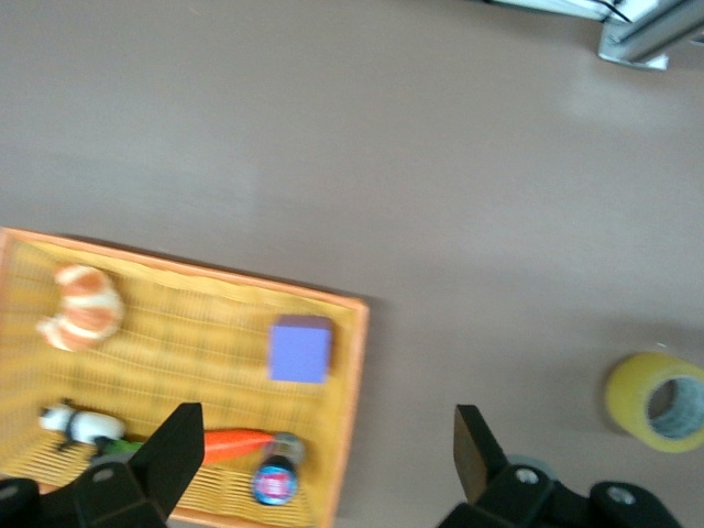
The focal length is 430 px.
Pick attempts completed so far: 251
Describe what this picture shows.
Two black gripper fingers are seen above a grey surface with a yellow basket holding several small items, including a purple block and a toy panda, and a roll of yellow tape lies to the right.

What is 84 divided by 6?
It's 14.

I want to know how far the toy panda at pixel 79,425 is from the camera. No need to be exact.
About 19 inches

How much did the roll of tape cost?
The photo doesn't show what the tape cost, so I can't tell.

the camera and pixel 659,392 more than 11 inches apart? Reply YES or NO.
YES

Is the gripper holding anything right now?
No, the gripper's fingers are apart with nothing held between them.

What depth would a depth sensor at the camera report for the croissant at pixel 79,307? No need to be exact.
About 18 inches

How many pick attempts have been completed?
251 pick attempts have been completed.

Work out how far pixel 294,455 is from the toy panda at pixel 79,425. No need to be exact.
About 10 inches

